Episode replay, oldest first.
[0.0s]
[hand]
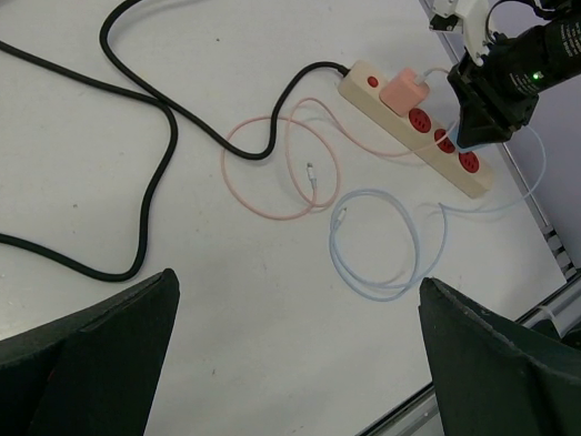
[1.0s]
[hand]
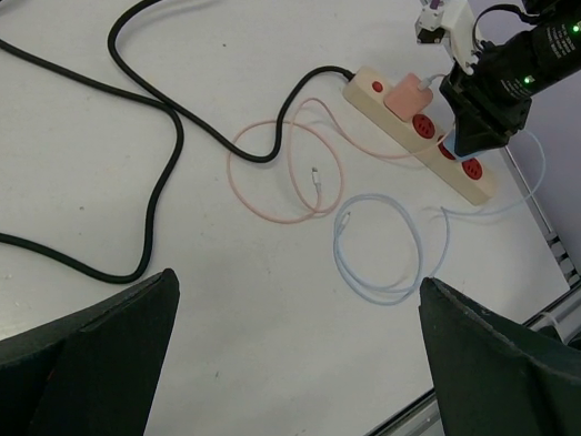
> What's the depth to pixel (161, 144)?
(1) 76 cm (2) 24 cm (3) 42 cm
(3)
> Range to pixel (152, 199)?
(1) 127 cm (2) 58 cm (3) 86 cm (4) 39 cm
(4)
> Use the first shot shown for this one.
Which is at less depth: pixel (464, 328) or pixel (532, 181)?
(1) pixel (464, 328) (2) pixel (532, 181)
(1)
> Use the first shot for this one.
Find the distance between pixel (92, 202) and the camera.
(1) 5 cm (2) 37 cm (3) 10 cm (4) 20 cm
(2)
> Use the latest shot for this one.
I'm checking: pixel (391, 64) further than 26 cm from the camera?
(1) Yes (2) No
(1)
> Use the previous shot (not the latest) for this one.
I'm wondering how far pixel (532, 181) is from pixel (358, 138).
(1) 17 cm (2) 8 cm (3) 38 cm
(3)
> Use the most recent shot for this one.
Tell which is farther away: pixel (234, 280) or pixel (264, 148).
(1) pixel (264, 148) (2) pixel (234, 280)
(1)
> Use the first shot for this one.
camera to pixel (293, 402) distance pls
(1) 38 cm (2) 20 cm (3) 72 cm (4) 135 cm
(1)
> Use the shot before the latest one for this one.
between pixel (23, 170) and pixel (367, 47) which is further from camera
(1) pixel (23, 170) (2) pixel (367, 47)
(2)
